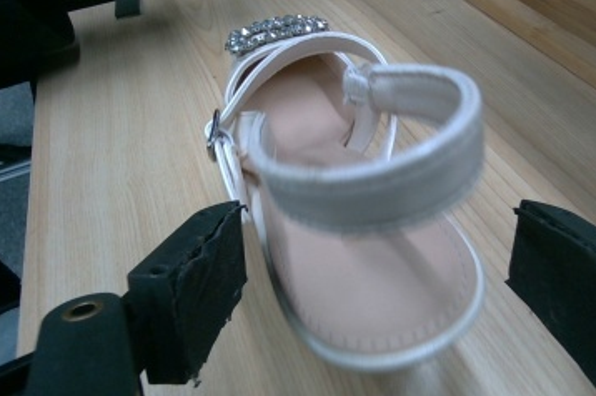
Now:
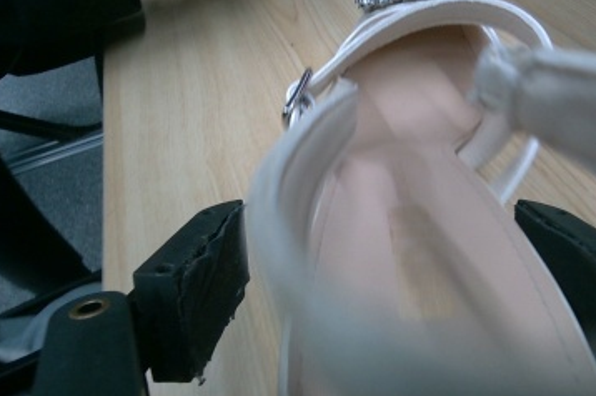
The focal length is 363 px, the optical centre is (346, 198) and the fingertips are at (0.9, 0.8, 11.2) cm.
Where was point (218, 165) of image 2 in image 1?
[138, 186]
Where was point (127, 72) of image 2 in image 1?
[58, 100]
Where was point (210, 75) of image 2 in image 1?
[137, 104]
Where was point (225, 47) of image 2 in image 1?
[153, 78]
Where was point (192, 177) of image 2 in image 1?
[112, 197]
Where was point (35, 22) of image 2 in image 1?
out of view
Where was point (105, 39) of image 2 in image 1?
[39, 68]
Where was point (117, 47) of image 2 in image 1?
[50, 77]
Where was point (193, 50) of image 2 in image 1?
[124, 80]
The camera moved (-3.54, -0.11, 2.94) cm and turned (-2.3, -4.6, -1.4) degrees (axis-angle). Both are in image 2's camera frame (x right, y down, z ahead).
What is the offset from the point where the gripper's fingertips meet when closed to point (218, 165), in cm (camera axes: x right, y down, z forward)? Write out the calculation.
Match in image 1: (138, 186)
Lens distortion: small
Without the rotation = (138, 186) rotated by (2.3, 4.6, 1.4) degrees = (175, 168)
Shift in x = 175 - 218 = -43 px
Pixels from centre = 175 - 346 = -171 px
Depth = (focal length * move right - pixels from centre * move ahead) / shift = (363 * (-3.54) - (-171) * 2.94) / (-43) = (-1285.02 - (-502.74)) / (-43) = -782.28 / (-43) = 18.2 cm
Right of the camera = (x - centre x) * depth / focal length = (218 - 346) * 18.2 / 363 = -6.4 cm
Down from the camera = (y - centre y) * depth / focal length = (165 - 198) * 18.2 / 363 = -1.7 cm
Offset = (right, down, depth) - fingertips = (-6.4, -1.7, 18.2) - (0.9, 0.8, 11.2) = (-7.3, -2.5, 7.0) cm
Is that point where the fingertips would close? no
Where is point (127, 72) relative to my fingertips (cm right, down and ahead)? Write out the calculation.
Match in image 1: (58, 100)
Lens distortion: small
Without the rotation = (58, 100) rotated by (2.3, 4.6, 1.4) degrees = (102, 84)
Shift in x = 102 - 127 = -25 px
Pixels from centre = 102 - 346 = -244 px
Depth = (focal length * move right - pixels from centre * move ahead) / shift = (363 * (-3.54) - (-244) * 2.94) / (-25) = (-1285.02 - (-717.36)) / (-25) = -567.66 / (-25) = 22.7 cm
Right of the camera: about -13.9 cm
Down from the camera: about -8.0 cm
Offset = (right, down, depth) - fingertips = (-13.9, -8.0, 22.7) - (0.9, 0.8, 11.2) = (-14.8, -8.8, 11.5) cm
Is that point where the fingertips would close? no
